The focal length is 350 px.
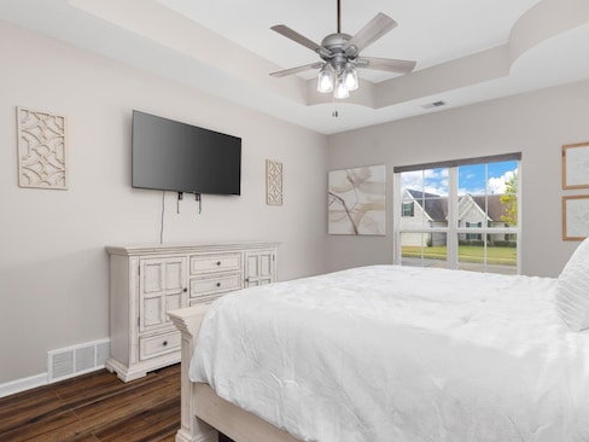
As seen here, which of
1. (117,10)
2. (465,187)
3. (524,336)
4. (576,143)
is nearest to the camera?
(524,336)

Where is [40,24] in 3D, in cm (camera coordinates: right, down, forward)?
(-176, -137, 269)

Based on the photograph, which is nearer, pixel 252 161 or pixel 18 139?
pixel 18 139

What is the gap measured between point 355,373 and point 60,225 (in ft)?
8.74

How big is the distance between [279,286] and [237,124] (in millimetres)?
2659

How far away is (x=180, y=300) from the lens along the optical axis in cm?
309

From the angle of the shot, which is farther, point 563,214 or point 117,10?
point 563,214

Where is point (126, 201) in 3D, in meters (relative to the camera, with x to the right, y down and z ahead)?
(-1.45, -0.17, 3.26)

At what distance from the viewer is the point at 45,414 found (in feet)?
7.60

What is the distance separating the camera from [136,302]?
9.35 feet

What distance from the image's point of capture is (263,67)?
3.64m

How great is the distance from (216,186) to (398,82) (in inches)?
91.1

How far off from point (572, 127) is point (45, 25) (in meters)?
4.47

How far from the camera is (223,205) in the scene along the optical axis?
4006mm

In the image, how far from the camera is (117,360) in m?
2.97

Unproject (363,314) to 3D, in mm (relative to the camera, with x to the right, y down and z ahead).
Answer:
(278, 369, 1372)

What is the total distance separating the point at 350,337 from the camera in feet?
4.05

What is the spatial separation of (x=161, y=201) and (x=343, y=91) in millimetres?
2045

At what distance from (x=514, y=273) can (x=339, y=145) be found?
9.28ft

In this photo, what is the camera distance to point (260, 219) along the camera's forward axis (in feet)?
14.4

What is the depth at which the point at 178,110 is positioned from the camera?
3594mm

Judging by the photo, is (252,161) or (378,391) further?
(252,161)

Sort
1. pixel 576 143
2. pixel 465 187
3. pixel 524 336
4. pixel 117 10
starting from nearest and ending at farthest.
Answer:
pixel 524 336 → pixel 117 10 → pixel 576 143 → pixel 465 187
